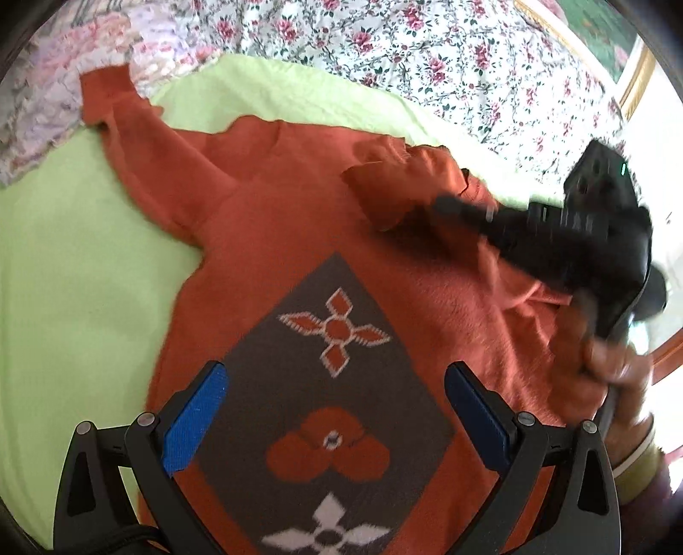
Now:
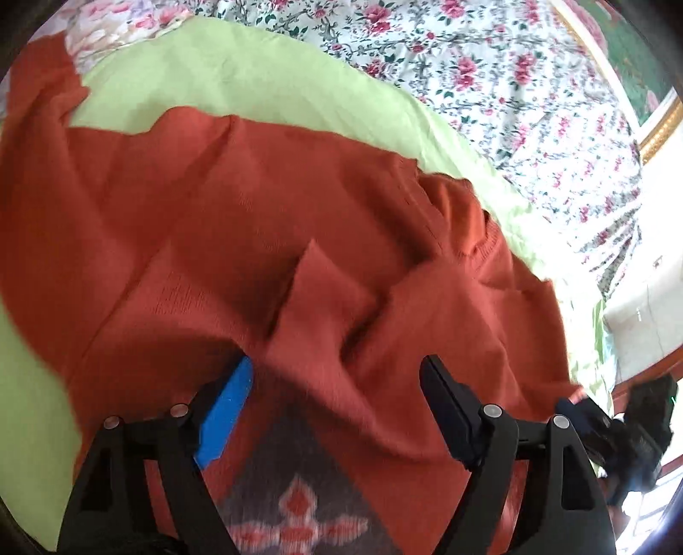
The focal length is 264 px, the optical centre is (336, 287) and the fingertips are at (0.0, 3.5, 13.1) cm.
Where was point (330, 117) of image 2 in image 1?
[340, 118]
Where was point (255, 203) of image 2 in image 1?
[303, 164]
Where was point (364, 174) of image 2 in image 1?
[367, 149]
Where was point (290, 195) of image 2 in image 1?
[322, 160]
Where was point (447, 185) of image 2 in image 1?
[427, 150]
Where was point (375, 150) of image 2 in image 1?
[373, 134]
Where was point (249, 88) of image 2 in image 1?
[282, 103]
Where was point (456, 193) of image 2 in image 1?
[434, 155]
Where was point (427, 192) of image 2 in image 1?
[413, 156]
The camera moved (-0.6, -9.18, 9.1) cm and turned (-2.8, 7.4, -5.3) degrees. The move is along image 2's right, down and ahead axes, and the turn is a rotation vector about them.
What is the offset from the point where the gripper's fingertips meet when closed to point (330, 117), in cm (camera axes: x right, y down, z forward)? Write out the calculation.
In image 1: (340, 118)
Lens distortion: too large to triangulate
Depth by eye ~ 23.1 cm
Right of the camera ~ -0.6 cm
Down from the camera ~ -17.4 cm
Offset = (right, down, depth) - fingertips = (-0.6, -17.4, 23.1) - (0.0, 3.5, 13.1) = (-0.6, -20.9, 10.0) cm
Between the fingers? no
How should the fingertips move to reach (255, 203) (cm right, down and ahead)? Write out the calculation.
In image 1: (303, 164)
Lens distortion: too large to triangulate
Depth by eye ~ 13.7 cm
Right of the camera ~ -4.6 cm
Down from the camera ~ -4.7 cm
Offset = (right, down, depth) - fingertips = (-4.6, -4.7, 13.7) - (0.0, 3.5, 13.1) = (-4.6, -8.2, 0.6) cm
Between the fingers? no
